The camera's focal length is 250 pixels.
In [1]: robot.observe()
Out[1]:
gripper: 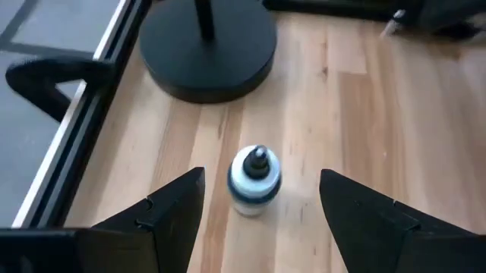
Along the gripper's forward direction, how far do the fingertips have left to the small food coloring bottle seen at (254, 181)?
1.5 in
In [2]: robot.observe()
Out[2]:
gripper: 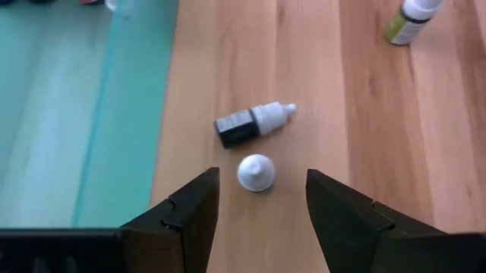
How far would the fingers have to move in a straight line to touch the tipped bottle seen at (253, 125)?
1.5 in
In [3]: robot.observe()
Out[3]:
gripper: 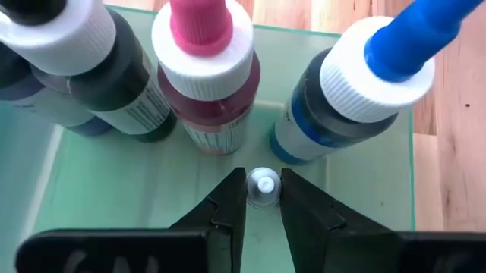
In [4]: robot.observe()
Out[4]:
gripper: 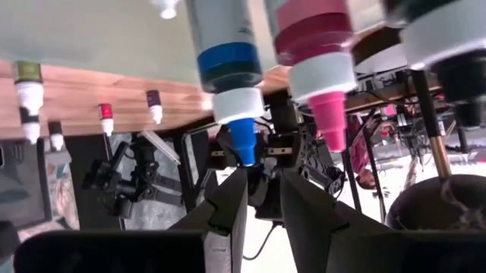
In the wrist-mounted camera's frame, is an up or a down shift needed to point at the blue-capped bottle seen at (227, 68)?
Up
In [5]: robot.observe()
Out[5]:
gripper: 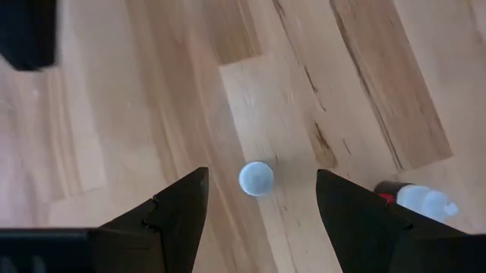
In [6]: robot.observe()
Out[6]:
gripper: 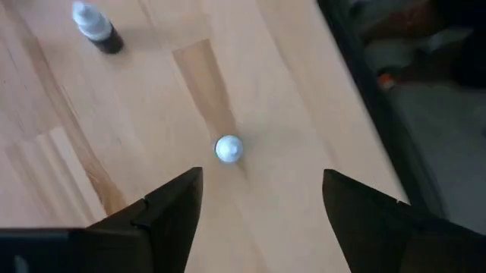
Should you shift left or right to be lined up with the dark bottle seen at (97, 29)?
Left
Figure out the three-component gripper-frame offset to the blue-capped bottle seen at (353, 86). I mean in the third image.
0.7 in to the right, then 1.8 in up, then 1.3 in back
